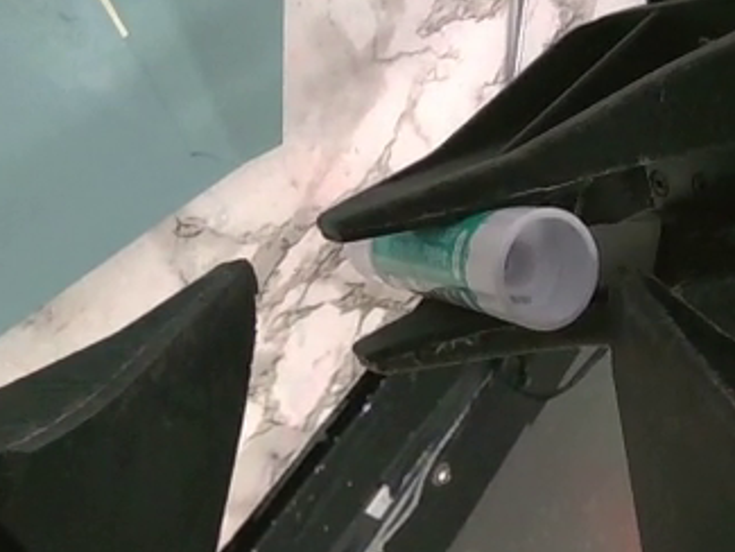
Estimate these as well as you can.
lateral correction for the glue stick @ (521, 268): right 15 millimetres
